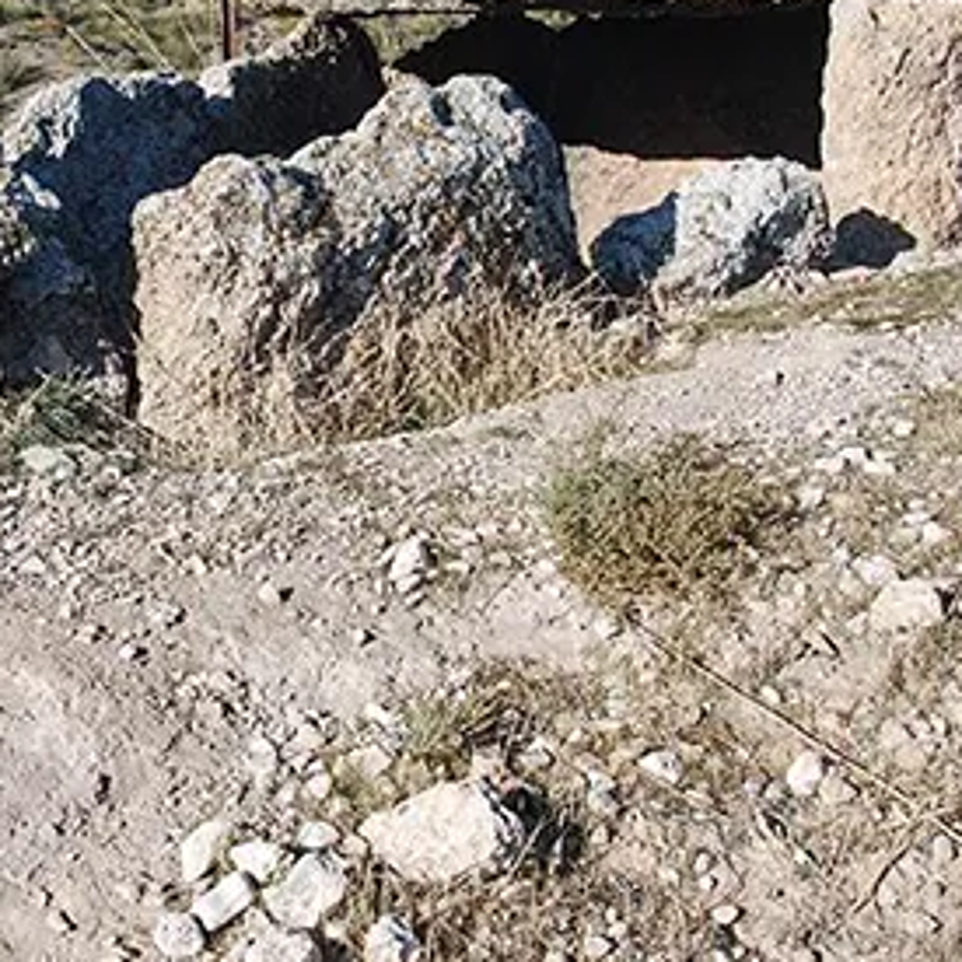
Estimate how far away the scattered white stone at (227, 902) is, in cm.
327.1
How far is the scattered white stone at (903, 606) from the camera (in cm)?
373.2
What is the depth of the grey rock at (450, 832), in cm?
328.9
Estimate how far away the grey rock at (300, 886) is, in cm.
325.0
